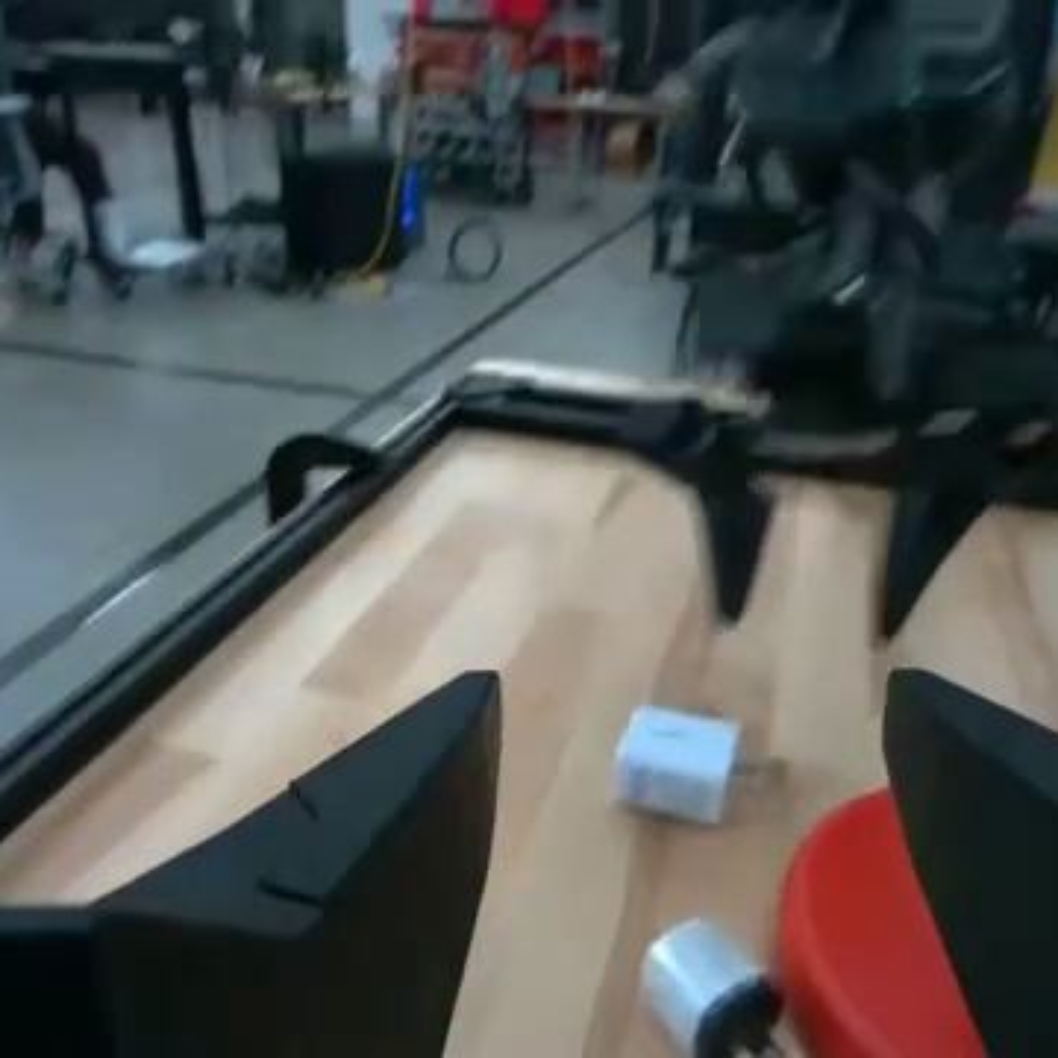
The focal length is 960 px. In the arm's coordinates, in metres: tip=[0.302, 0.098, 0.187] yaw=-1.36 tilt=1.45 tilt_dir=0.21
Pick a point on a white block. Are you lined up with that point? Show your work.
White block: pixel (674, 745)
Where the gripper would land if lowered straight down: below the picture
Gap right in the picture ≈ 0.018 m
Gap up in the picture ≈ 0.209 m
Picture right, in the arm's axes = (cos(yaw), sin(yaw)) = (cos(-1.36), sin(-1.36)) = (0.209, -0.978)
Picture up, in the arm's axes = (-sin(yaw), cos(yaw)) = (0.978, 0.209)
Move = gap right × picture right + gap up × picture up = 0.018 × (0.209, -0.978) + 0.209 × (0.978, 0.209) = (0.208, 0.026) m
Target = tip + move = (0.302, 0.098) + (0.208, 0.026) = (0.510, 0.124) m
Length of the move = √(0.208² + 0.026²) = 0.210 m
Lined up (within 0.02 m)? 0.210 ≥ 0.02, so no
